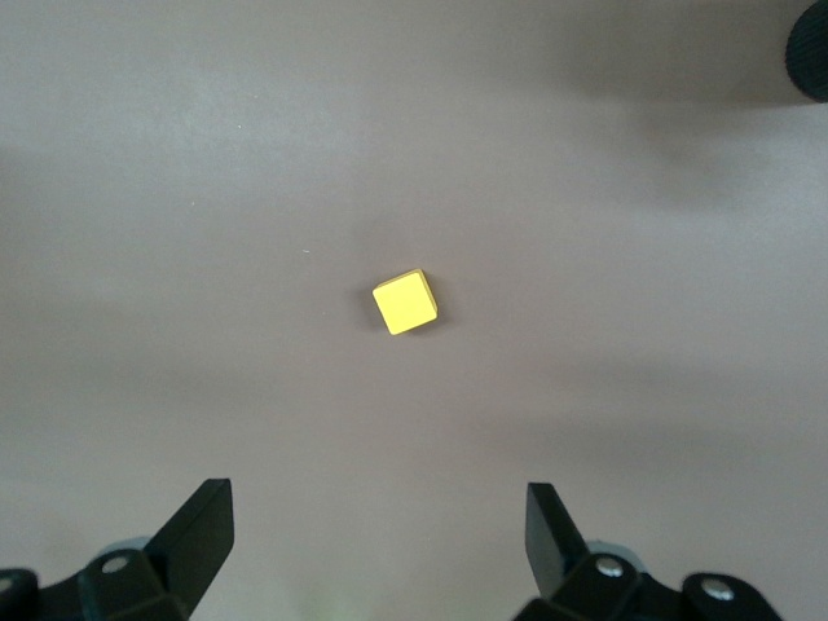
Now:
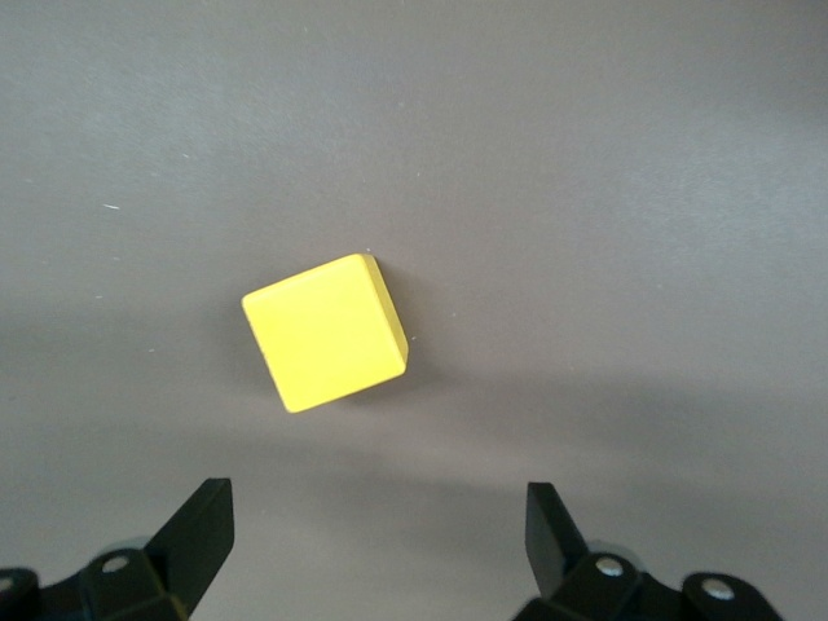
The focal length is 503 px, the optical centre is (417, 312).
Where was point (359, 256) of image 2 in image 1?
[417, 271]
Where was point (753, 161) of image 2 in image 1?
[589, 220]
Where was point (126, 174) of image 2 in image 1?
[312, 237]
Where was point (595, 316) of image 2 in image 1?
[521, 291]
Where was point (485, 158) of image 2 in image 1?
[468, 224]
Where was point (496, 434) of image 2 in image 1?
[478, 346]
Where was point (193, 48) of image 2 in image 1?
[340, 182]
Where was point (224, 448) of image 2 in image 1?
[357, 356]
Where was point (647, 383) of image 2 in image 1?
[546, 321]
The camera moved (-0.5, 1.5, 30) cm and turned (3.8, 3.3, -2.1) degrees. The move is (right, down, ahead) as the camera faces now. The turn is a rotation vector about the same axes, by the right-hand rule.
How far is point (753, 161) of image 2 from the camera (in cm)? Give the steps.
In image 1: (589, 220)
Lens distortion: small
Corrected for the turn = (589, 220) rotated by (-3.8, -3.3, 2.1) degrees = (558, 261)
Disparity in x = 558 − 753 = -195 px
Pixels from centre = 558 − 417 = 141 px
Depth = (focal length × move right − pixels from centre × move ahead) ÷ disparity = (503 × (-0.5) − 141 × 30) ÷ (-195) = (-251.5 − 4230) ÷ (-195) = -4481.5 ÷ (-195) = 23.0 cm
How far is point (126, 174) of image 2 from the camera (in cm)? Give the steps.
In image 1: (312, 237)
Lens distortion: small
Corrected for the turn = (312, 237) rotated by (-3.8, -3.3, 2.1) degrees = (285, 266)
Disparity in x = 285 − 126 = 159 px
Pixels from centre = 285 − 417 = -132 px
Depth = (focal length × move right − pixels from centre × move ahead) ÷ disparity = (503 × (-0.5) − (-132) × 30) ÷ 159 = (-251.5 − (-3960)) ÷ 159 = 3708.5 ÷ 159 = 23.3 cm
